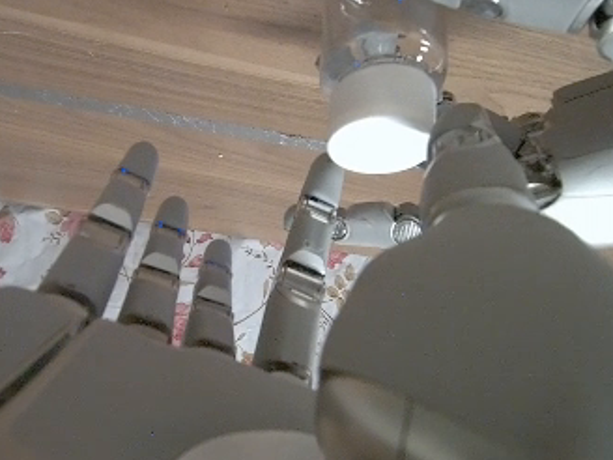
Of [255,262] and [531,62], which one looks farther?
[255,262]

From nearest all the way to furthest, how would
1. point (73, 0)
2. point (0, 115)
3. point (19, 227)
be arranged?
point (73, 0), point (0, 115), point (19, 227)

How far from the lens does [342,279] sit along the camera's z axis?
2.238ft

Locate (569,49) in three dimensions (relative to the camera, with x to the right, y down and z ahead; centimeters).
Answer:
(17.3, -11.1, 31.2)

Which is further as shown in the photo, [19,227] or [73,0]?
[19,227]

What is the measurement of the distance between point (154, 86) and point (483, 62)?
9.82 inches

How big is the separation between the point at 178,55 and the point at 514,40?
232mm

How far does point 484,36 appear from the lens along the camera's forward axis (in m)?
0.300

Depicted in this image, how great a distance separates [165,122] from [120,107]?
1.60 inches

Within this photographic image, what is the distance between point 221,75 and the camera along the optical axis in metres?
0.325

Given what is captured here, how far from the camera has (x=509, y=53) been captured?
1.031ft

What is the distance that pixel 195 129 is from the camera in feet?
1.274

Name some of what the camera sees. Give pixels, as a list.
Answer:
- white cap (382, 115)

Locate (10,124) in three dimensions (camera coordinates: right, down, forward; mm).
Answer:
(-291, -96, 377)

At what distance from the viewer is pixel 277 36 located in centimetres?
29.4

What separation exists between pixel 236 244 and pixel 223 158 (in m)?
0.225

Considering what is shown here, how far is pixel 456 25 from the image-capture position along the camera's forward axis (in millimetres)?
291

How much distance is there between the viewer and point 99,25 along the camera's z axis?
11.00 inches
